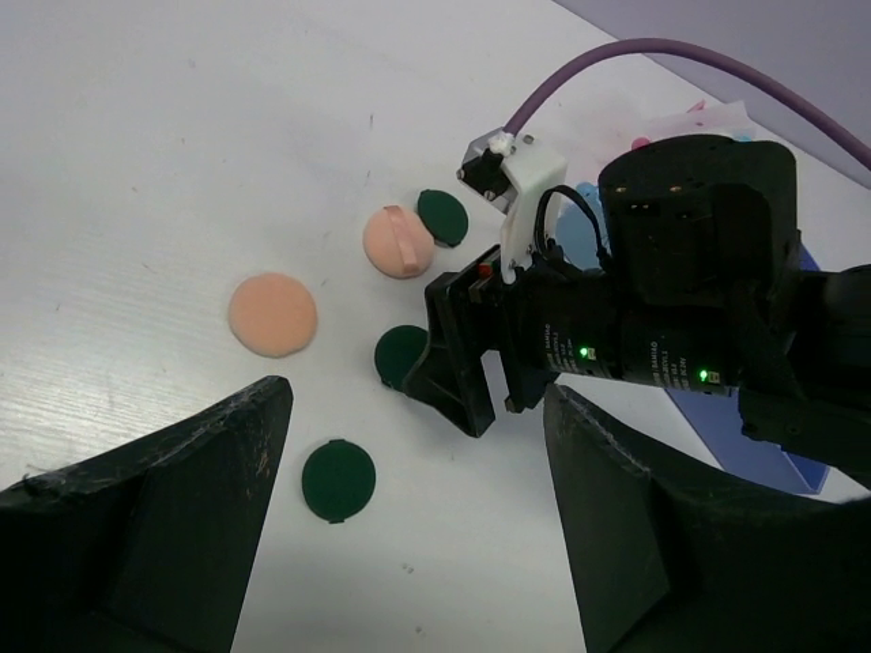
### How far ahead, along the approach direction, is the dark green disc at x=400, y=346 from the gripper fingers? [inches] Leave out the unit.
6.5

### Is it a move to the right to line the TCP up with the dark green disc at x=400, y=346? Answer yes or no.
No.

